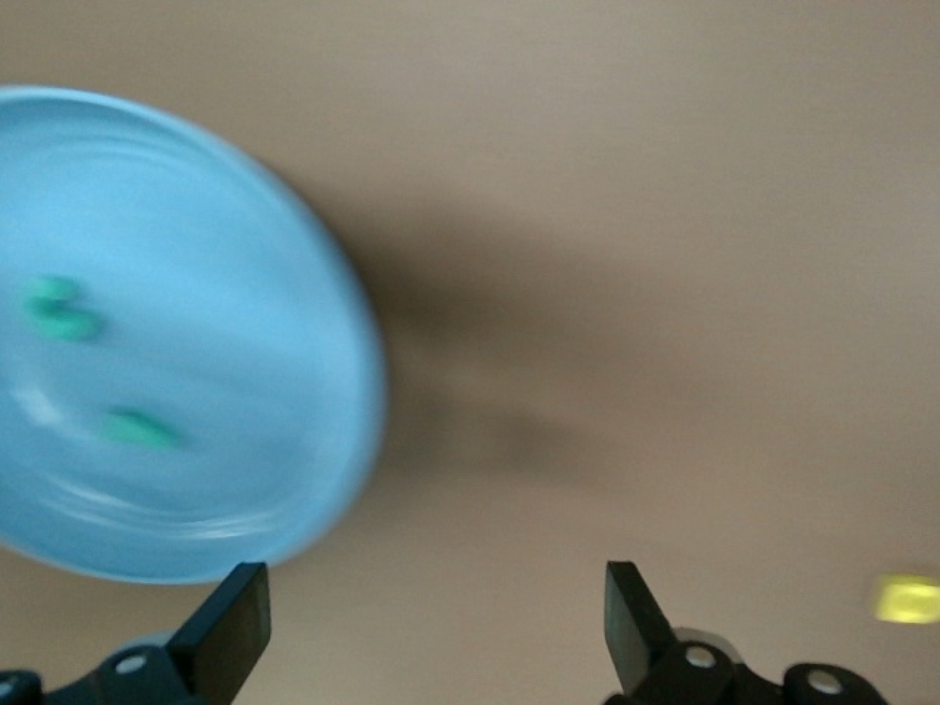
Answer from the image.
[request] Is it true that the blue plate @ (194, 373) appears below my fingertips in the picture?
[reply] no
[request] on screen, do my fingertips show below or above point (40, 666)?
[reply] above
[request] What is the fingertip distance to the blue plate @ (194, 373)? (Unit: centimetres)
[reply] approx 13.9 centimetres
